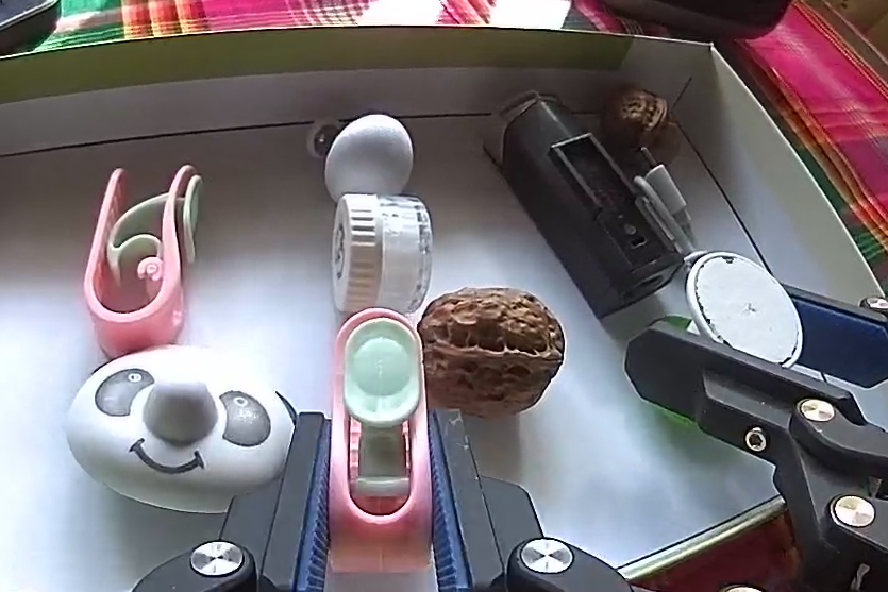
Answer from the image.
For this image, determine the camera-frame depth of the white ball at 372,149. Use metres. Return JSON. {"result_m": 0.159}
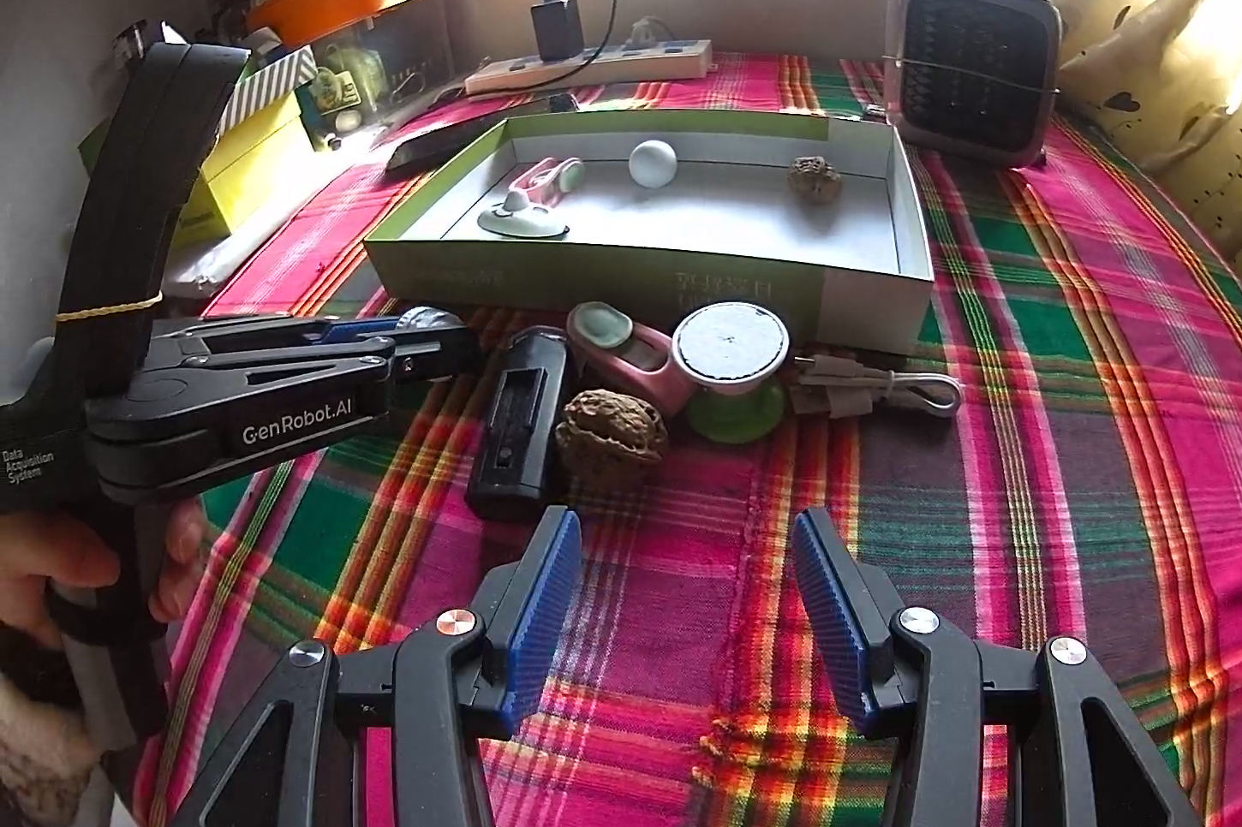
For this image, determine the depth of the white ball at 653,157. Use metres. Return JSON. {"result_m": 0.263}
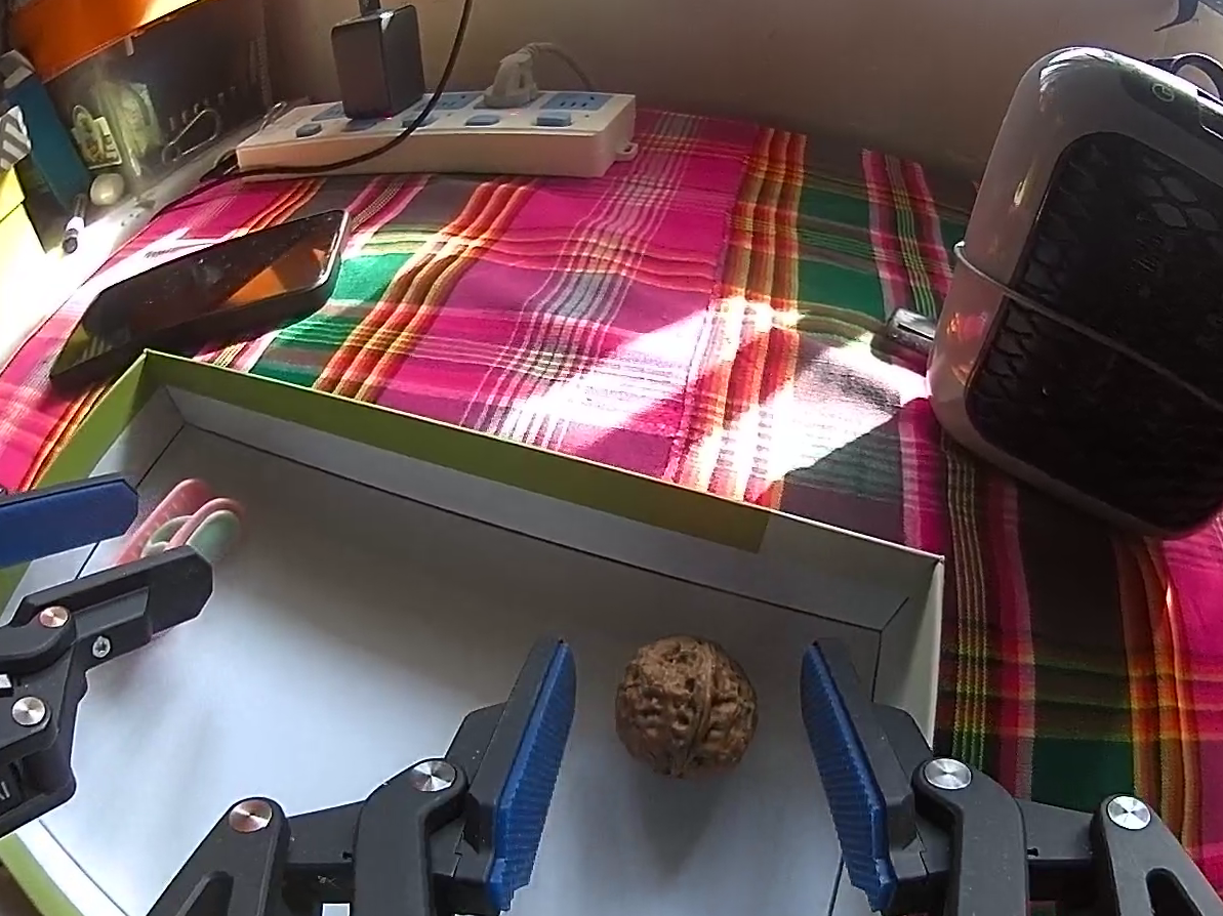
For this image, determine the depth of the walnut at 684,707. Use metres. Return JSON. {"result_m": 0.112}
